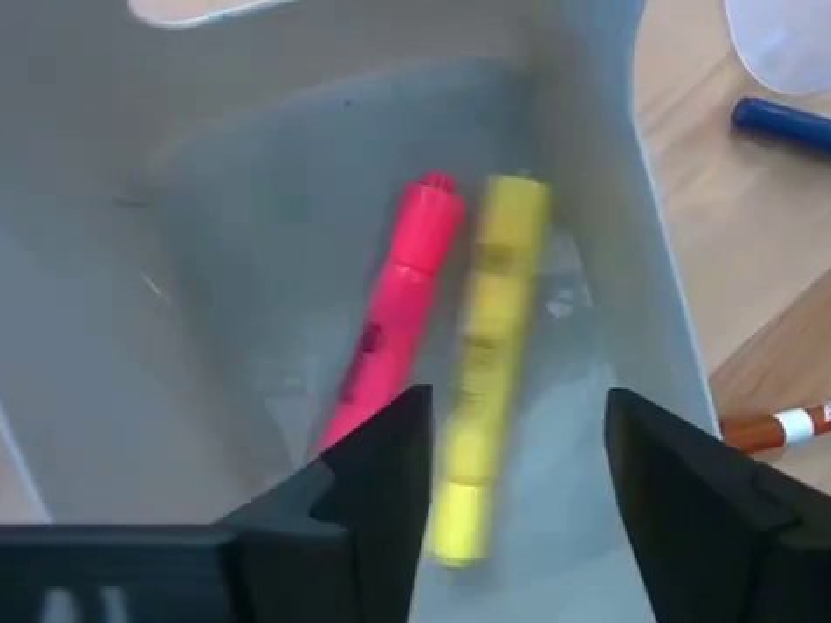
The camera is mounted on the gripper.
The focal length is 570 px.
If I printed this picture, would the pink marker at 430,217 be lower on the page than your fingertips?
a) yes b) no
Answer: b) no
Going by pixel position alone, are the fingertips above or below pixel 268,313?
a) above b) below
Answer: b) below
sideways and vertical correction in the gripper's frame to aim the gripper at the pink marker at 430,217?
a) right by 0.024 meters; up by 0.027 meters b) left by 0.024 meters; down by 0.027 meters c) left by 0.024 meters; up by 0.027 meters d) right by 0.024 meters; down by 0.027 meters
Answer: c) left by 0.024 meters; up by 0.027 meters
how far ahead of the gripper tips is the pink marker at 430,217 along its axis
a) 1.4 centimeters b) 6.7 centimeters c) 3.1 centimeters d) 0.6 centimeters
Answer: b) 6.7 centimeters
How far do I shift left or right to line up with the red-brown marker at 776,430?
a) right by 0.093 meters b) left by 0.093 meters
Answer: a) right by 0.093 meters
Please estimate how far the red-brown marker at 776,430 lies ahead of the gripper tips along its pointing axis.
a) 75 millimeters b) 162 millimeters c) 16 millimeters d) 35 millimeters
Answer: a) 75 millimeters
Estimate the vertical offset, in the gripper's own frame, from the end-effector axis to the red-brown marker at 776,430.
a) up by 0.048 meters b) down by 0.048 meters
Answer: b) down by 0.048 meters
